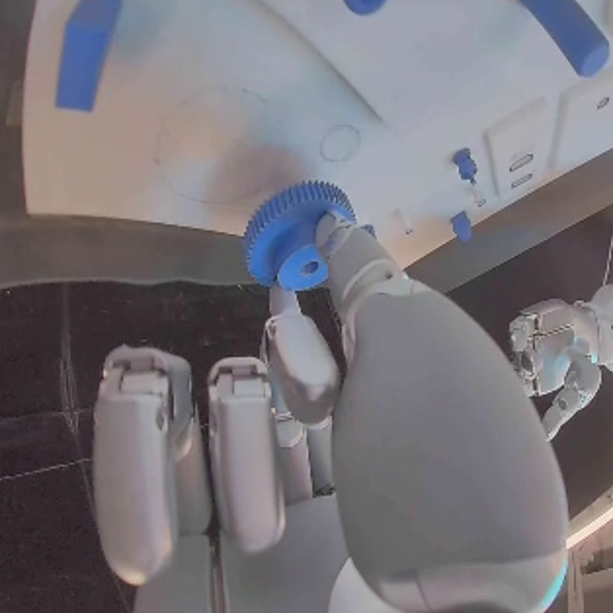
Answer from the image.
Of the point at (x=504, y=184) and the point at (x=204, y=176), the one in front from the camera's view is the point at (x=204, y=176).
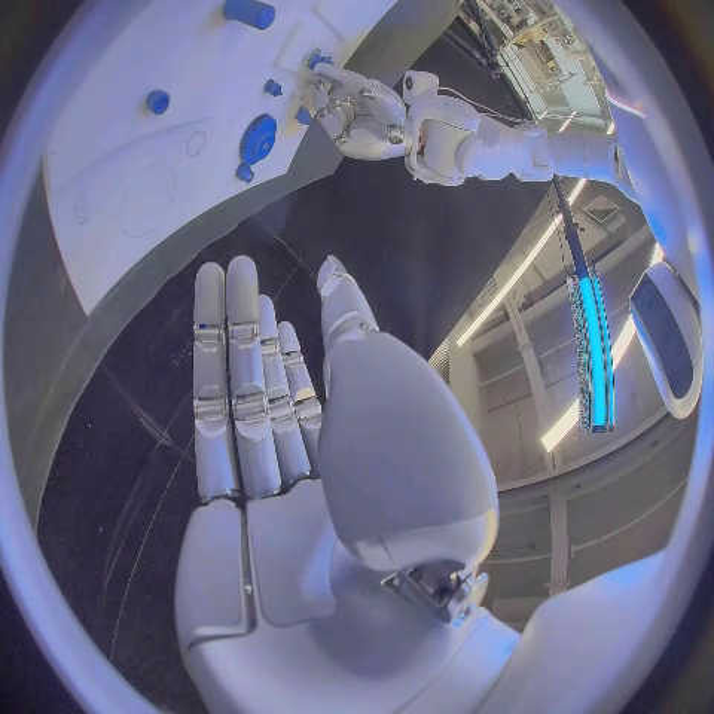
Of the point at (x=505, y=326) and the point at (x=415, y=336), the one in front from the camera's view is the point at (x=415, y=336).
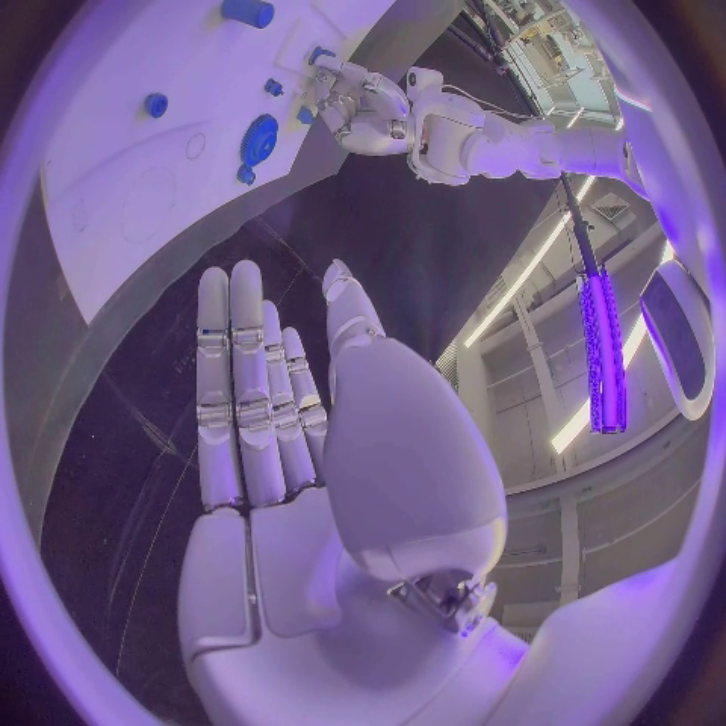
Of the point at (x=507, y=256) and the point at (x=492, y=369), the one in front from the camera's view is the point at (x=507, y=256).
